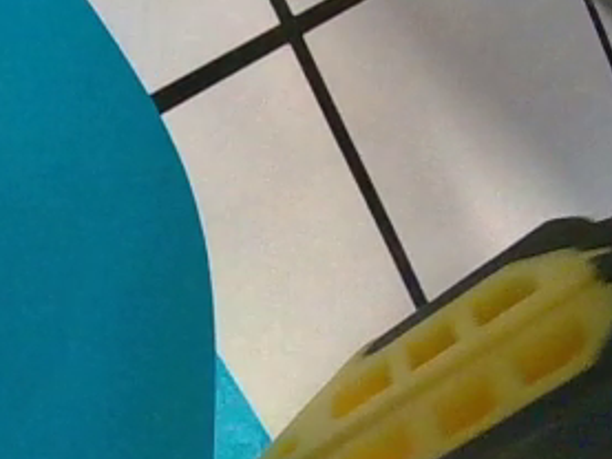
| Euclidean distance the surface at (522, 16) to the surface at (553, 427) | 6.0 in |
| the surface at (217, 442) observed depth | 5.9 in |
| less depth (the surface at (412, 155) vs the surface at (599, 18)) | the surface at (412, 155) |
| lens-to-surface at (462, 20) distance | 8.1 in |
